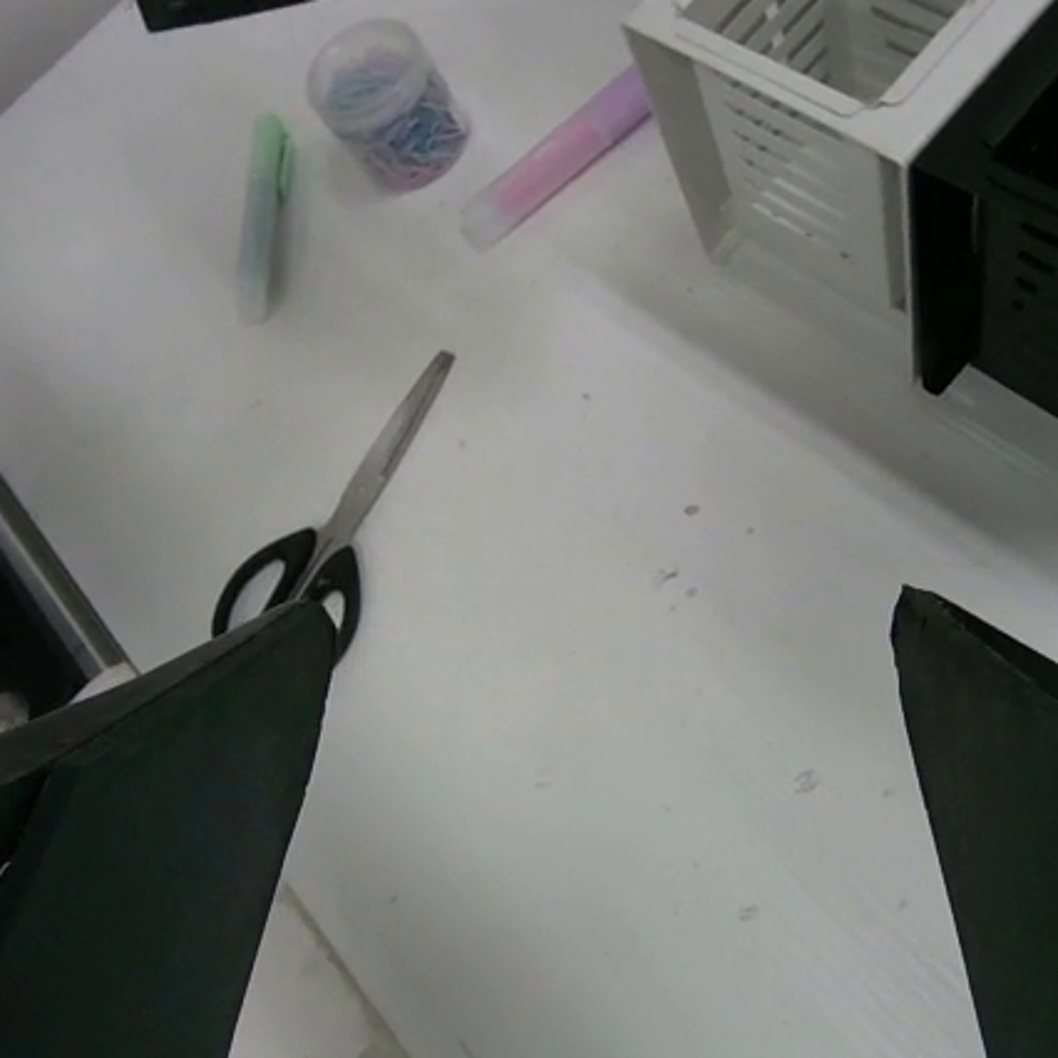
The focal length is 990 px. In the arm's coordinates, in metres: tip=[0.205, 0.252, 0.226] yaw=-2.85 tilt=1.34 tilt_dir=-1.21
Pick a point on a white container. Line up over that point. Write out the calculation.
White container: pixel (798, 43)
Where the gripper would land: (800, 808)
Offset right in the picture: about 0.031 m
Offset up in the picture: about 0.252 m
Picture right, in the arm's axes = (cos(yaw), sin(yaw)) = (cos(-2.85), sin(-2.85)) = (-0.958, -0.287)
Picture up, in the arm's axes = (-sin(yaw), cos(yaw)) = (0.287, -0.958)
Move = offset right * picture right + offset up * picture up = 0.031 * (-0.958, -0.287) + 0.252 * (0.287, -0.958) = (0.043, -0.250) m
Goal = tip + move = (0.205, 0.252) + (0.043, -0.250) = (0.248, 0.002) m
Length of the move = sqrt(0.043^2 + (-0.250)^2) = 0.254 m
Lined up before the move (within 0.02 m)? 0.254 >= 0.02, so no
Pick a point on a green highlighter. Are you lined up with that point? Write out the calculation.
Green highlighter: pixel (274, 142)
Where the gripper would land: (800, 808)
Offset right in the picture: about -0.240 m
Offset up in the picture: about 0.334 m
Picture right, in the arm's axes = (cos(yaw), sin(yaw)) = (cos(-2.85), sin(-2.85)) = (-0.958, -0.287)
Picture up, in the arm's axes = (-sin(yaw), cos(yaw)) = (0.287, -0.958)
Move = offset right * picture right + offset up * picture up = -0.240 * (-0.958, -0.287) + 0.334 * (0.287, -0.958) = (0.326, -0.251) m
Goal = tip + move = (0.205, 0.252) + (0.326, -0.251) = (0.531, 0.001) m
Length of the move = sqrt(0.326^2 + (-0.251)^2) = 0.411 m
Lined up (within 0.02 m)? 0.411 >= 0.02, so no
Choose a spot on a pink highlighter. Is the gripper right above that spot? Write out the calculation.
Pink highlighter: pixel (622, 105)
Where the gripper would land: (800, 808)
Offset right in the picture: about -0.053 m
Offset up in the picture: about 0.303 m
Picture right, in the arm's axes = (cos(yaw), sin(yaw)) = (cos(-2.85), sin(-2.85)) = (-0.958, -0.287)
Picture up, in the arm's axes = (-sin(yaw), cos(yaw)) = (0.287, -0.958)
Move = offset right * picture right + offset up * picture up = -0.053 * (-0.958, -0.287) + 0.303 * (0.287, -0.958) = (0.138, -0.275) m
Goal = tip + move = (0.205, 0.252) + (0.138, -0.275) = (0.343, -0.023) m
Length of the move = sqrt(0.138^2 + (-0.275)^2) = 0.308 m
Lined up (within 0.02 m)? 0.308 >= 0.02, so no
